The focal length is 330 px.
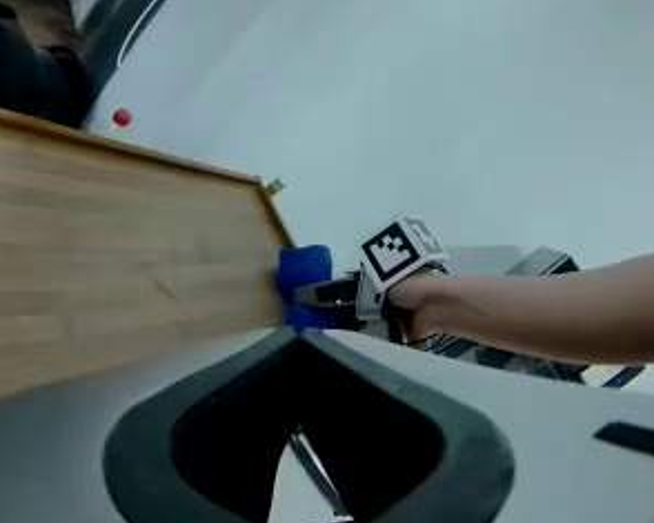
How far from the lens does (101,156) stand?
316 millimetres

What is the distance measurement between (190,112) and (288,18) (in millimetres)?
214

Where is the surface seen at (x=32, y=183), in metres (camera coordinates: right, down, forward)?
(-0.271, -0.057, 0.237)

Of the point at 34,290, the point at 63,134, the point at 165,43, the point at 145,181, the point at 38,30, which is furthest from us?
the point at 38,30

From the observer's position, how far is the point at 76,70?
17.52 inches

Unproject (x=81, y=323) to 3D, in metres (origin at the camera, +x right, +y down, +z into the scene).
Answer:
(-0.197, 0.061, 0.240)

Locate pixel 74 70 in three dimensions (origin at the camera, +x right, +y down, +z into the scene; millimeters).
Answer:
(-462, -326, 440)

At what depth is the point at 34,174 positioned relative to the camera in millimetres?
240

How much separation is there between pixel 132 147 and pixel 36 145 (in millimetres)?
119

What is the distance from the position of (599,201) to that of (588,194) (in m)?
0.05

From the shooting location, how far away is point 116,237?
302 mm

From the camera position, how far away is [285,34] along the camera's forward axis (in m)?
0.42

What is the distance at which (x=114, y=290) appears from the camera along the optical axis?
279 mm

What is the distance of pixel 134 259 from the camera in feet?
1.02

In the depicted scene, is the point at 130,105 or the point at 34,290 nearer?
the point at 34,290

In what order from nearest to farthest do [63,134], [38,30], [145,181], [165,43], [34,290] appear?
[34,290]
[63,134]
[145,181]
[165,43]
[38,30]

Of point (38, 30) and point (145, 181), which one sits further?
point (38, 30)

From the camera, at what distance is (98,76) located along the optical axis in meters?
0.53

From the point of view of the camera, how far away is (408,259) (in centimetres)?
36.9

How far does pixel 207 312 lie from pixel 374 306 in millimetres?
182

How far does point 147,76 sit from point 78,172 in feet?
0.99

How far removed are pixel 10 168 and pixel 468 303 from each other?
45.3 centimetres

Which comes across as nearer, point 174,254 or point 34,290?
point 34,290
